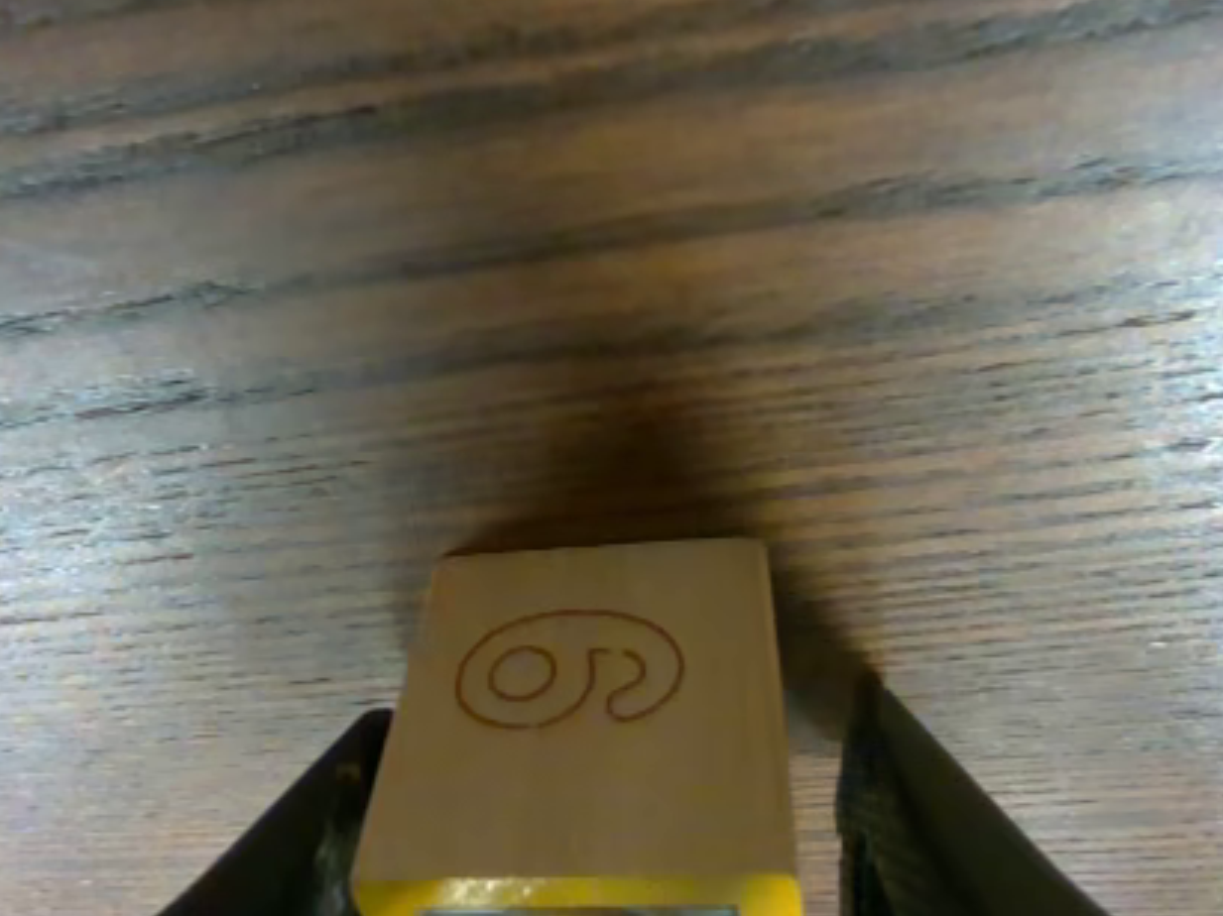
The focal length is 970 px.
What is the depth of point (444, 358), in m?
0.075
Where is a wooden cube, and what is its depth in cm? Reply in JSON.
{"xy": [581, 789], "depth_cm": 6.6}
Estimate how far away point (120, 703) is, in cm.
10.5
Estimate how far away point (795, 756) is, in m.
0.102
